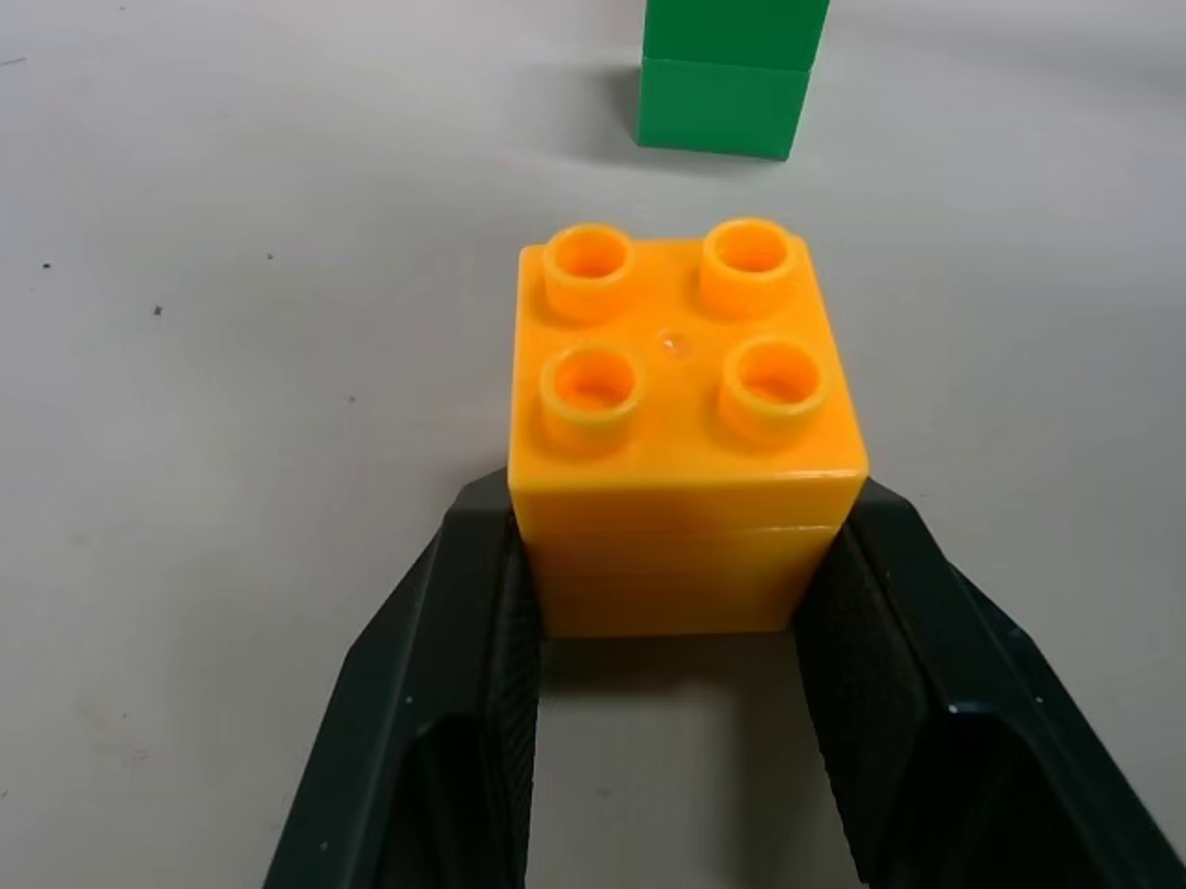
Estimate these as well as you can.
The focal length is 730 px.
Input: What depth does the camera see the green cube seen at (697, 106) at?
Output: Looks like 13 centimetres.
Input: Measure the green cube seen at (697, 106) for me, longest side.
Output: It measures roughly 3 centimetres.
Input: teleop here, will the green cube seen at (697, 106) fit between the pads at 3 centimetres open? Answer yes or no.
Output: Yes
